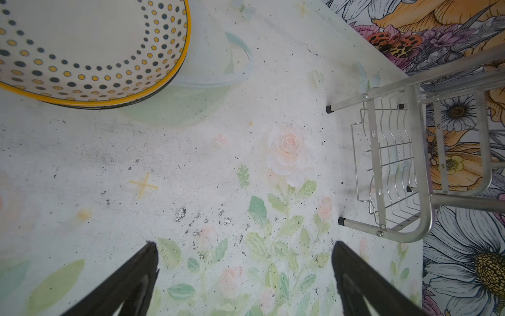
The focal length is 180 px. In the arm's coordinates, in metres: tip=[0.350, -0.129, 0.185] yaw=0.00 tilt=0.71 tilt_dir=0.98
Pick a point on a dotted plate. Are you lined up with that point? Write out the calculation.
Dotted plate: pixel (82, 41)
Going straight down, the gripper lands at: (189, 204)
Offset right in the picture: about -0.120 m
Offset up in the picture: about 0.169 m
Picture right, in the arm's axes = (cos(yaw), sin(yaw)) = (cos(0.00), sin(0.00)) = (1.000, 0.000)
Picture up, in the arm's axes = (-sin(yaw), cos(yaw)) = (0.000, 1.000)
Move = offset right * picture right + offset up * picture up = -0.120 * (1.000, 0.000) + 0.169 * (0.000, 1.000) = (-0.120, 0.169) m
Target = tip + move = (0.350, -0.129) + (-0.120, 0.169) = (0.230, 0.040) m
Length of the move = sqrt((-0.120)^2 + 0.169^2) = 0.207 m
Lined up (within 0.02 m)? 0.207 >= 0.02, so no
